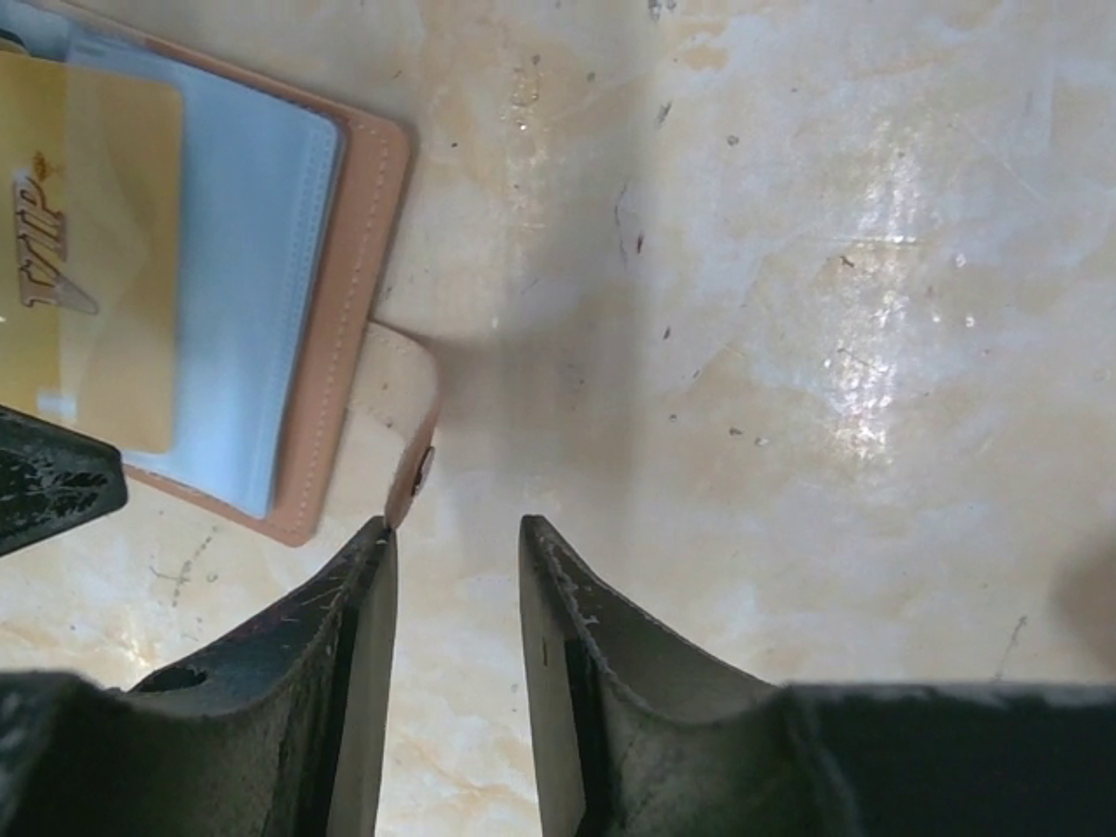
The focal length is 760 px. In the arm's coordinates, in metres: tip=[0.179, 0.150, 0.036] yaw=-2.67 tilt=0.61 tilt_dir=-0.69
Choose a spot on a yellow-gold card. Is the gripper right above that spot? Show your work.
Yellow-gold card: pixel (28, 140)
Going straight down, the gripper lands at: (490, 478)
Offset right in the picture ≈ -0.089 m
Offset up in the picture ≈ 0.072 m
Picture right, in the arm's axes = (cos(yaw), sin(yaw)) = (cos(-2.67), sin(-2.67)) = (-0.891, -0.454)
Picture up, in the arm's axes = (-sin(yaw), cos(yaw)) = (0.454, -0.891)
Move = offset right · picture right + offset up · picture up = -0.089 · (-0.891, -0.454) + 0.072 · (0.454, -0.891) = (0.112, -0.024) m
New position = tip + move = (0.179, 0.150) + (0.112, -0.024) = (0.291, 0.126) m
Distance to move = √(0.112² + (-0.024)²) = 0.115 m
Lined up (within 0.02 m)? 0.115 ≥ 0.02, so no
